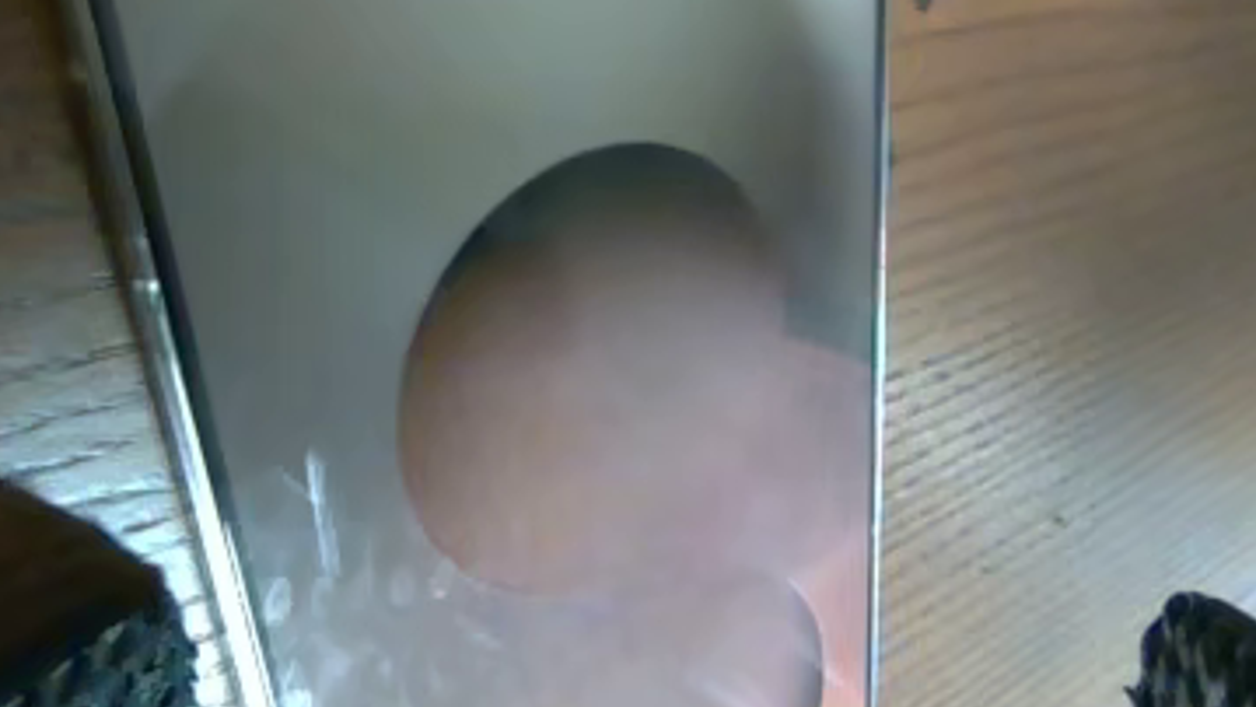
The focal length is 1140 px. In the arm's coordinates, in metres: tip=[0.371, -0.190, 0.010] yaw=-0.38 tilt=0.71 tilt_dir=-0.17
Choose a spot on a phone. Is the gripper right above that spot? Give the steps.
Phone: pixel (481, 68)
Where the gripper would land: (511, 553)
Gap right in the picture ≈ -0.001 m
Gap up in the picture ≈ 0.047 m
Picture right, in the arm's axes = (cos(yaw), sin(yaw)) = (cos(-0.38), sin(-0.38)) = (0.929, -0.371)
Picture up, in the arm's axes = (-sin(yaw), cos(yaw)) = (0.371, 0.929)
Move = gap right × picture right + gap up × picture up = -0.001 × (0.929, -0.371) + 0.047 × (0.371, 0.929) = (0.017, 0.044) m
Goal = tip + move = (0.371, -0.190) + (0.017, 0.044) = (0.388, -0.146) m
Distance to move = √(0.017² + 0.044²) = 0.047 m
Lined up (within 0.02 m)? 0.047 ≥ 0.02, so no
